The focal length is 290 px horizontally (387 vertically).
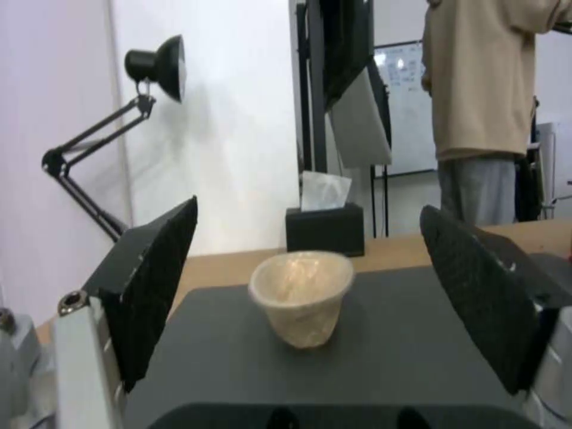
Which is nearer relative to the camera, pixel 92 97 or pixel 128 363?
pixel 128 363

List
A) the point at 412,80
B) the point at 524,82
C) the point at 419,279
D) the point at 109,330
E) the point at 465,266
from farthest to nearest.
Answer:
the point at 412,80
the point at 524,82
the point at 419,279
the point at 465,266
the point at 109,330

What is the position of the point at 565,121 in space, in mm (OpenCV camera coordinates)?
(2643, -675, 2682)

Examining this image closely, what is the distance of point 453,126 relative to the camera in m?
1.180

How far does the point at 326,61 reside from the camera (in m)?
1.024

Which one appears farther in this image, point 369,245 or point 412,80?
point 412,80

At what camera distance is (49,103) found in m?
0.872

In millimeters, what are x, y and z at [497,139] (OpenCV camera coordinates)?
(828, -226, 1106)

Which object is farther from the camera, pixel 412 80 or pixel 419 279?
pixel 412 80

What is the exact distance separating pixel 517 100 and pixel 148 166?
4.414ft

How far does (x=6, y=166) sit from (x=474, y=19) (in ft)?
5.534

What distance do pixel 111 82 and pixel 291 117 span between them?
548 mm

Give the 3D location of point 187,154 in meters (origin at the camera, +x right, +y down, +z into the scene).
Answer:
(-0.294, -0.141, 0.871)

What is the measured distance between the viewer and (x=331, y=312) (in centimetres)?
36.9

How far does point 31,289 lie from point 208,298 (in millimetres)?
759

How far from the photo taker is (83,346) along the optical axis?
2.41 inches

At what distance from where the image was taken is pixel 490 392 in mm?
294

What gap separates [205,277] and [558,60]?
3.567 metres

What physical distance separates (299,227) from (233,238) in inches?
10.26

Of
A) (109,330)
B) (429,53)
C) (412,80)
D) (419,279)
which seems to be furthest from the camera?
(412,80)

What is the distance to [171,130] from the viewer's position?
0.866 meters

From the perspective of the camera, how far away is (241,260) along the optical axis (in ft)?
2.619

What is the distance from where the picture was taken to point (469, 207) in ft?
4.005
